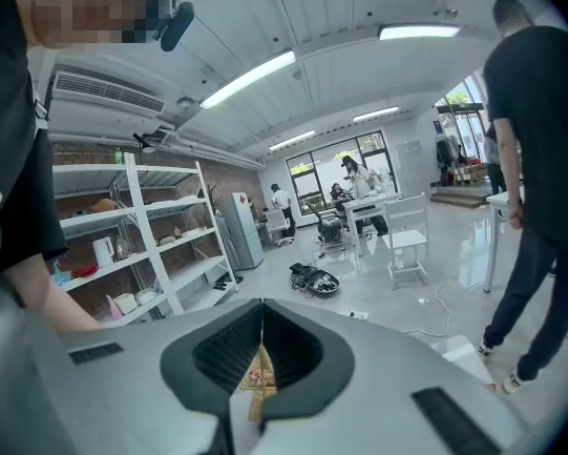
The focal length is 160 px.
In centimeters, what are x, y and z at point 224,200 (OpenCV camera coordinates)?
(-111.8, -51.6, 282.8)

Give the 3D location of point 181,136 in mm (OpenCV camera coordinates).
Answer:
(-1877, -1716, 2346)

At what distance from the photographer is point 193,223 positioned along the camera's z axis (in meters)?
2.453

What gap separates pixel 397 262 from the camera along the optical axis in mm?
1823

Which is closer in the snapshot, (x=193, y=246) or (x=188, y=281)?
(x=188, y=281)

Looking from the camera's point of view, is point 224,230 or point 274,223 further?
point 274,223

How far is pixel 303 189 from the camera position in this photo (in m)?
5.218

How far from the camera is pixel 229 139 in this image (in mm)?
3326

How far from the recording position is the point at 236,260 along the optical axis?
2679mm

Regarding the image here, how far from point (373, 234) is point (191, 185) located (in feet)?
11.905

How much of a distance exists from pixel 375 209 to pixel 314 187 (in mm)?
2971

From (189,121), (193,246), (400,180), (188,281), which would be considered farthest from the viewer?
(400,180)

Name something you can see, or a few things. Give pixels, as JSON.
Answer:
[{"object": "basket", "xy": [259, 375]}]

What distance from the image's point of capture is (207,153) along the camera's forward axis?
2851 mm

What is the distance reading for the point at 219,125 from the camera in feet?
8.651

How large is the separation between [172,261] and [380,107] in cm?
557.9

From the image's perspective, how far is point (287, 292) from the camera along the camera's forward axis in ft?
6.358

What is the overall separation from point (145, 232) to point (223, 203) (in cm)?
176.2
